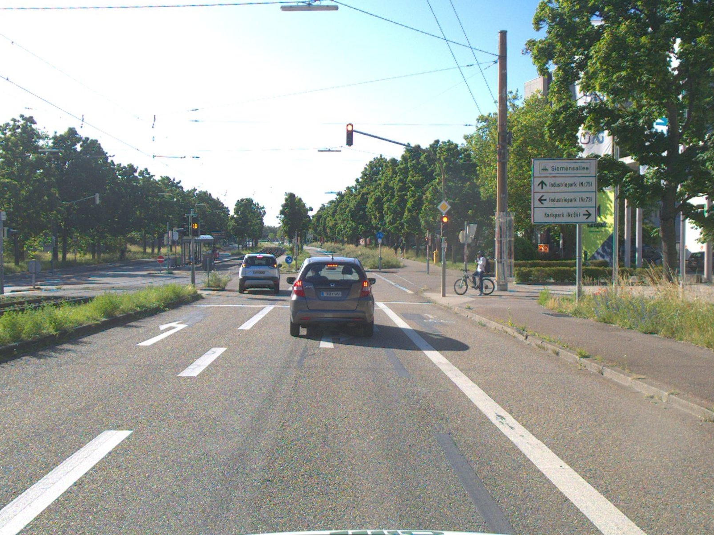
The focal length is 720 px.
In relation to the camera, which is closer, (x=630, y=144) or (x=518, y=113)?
(x=630, y=144)

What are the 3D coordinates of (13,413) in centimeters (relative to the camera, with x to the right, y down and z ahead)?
(-331, 134, 690)

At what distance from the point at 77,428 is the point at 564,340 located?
8.90 meters

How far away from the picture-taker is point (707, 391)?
27.0 feet

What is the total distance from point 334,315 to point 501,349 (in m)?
3.21

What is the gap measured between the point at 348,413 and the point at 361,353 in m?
4.67

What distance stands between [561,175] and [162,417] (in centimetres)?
1645

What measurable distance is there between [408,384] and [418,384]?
0.13 m

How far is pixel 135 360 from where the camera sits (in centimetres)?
1048

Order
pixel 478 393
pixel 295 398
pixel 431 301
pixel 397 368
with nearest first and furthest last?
pixel 295 398 < pixel 478 393 < pixel 397 368 < pixel 431 301

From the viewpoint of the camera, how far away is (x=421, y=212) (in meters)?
65.6

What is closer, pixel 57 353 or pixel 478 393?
pixel 478 393

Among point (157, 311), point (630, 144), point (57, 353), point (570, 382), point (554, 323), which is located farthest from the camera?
point (630, 144)

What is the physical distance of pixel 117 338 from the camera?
13.4 metres

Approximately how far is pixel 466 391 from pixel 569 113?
51.4 feet

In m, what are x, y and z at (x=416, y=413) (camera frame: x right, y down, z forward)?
(0.59, 1.39, 7.21)

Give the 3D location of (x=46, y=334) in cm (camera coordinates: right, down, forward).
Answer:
(-528, 109, 1218)

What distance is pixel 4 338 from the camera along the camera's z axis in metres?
10.9

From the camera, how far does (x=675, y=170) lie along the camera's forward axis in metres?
20.8

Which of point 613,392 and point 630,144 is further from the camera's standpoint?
point 630,144

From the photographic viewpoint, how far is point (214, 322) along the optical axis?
55.2ft

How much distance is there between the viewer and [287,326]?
16.1 meters

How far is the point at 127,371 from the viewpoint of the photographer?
30.9ft
